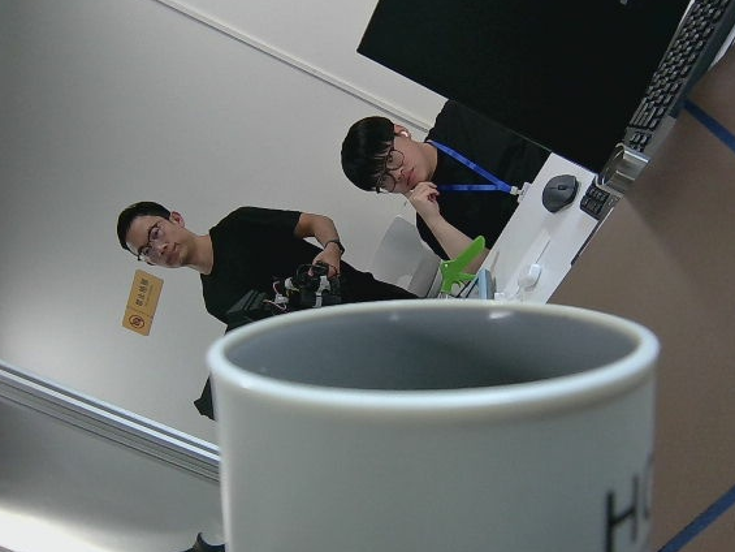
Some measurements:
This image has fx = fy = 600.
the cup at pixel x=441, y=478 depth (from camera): 86 mm
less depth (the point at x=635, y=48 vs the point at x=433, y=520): the point at x=433, y=520
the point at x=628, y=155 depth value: 704 mm
